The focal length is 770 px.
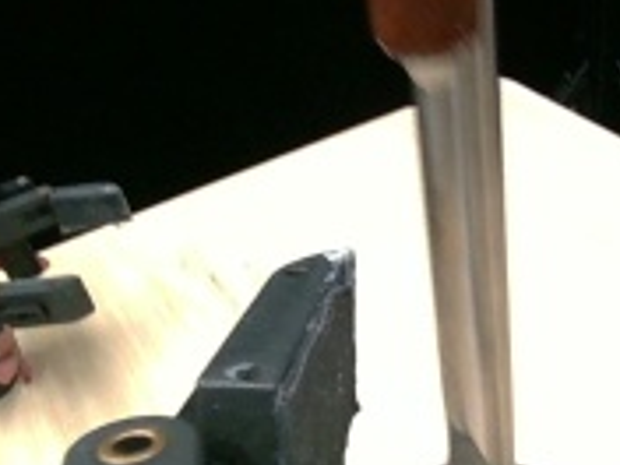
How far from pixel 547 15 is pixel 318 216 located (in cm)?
95.6

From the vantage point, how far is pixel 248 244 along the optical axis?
56.9 cm

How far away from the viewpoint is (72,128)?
44.28 inches

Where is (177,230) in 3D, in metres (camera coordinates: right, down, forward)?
(-0.094, -0.001, 0.599)

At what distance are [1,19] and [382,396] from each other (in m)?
0.80

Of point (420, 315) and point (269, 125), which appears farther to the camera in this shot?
point (269, 125)

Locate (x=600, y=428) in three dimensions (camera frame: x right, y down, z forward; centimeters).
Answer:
(15.2, 10.3, 38.0)

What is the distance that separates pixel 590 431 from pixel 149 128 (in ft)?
2.99

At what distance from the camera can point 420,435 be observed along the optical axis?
1.321 feet

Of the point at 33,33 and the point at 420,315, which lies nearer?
the point at 420,315

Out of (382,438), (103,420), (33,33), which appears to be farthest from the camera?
(33,33)

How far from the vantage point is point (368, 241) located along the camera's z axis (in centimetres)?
54.7

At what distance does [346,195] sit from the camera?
0.60m

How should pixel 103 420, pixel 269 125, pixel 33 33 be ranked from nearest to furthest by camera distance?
pixel 103 420, pixel 33 33, pixel 269 125

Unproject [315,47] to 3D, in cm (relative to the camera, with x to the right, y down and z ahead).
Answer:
(1.4, -29.2, 123.5)

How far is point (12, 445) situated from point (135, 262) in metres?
0.16

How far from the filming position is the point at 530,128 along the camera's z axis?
0.63m

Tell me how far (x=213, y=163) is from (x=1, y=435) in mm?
813

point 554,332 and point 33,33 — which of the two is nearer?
point 554,332

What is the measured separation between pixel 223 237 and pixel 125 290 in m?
0.08

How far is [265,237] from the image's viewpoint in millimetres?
572

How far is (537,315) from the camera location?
45.4 cm

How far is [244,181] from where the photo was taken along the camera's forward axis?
2.095 feet
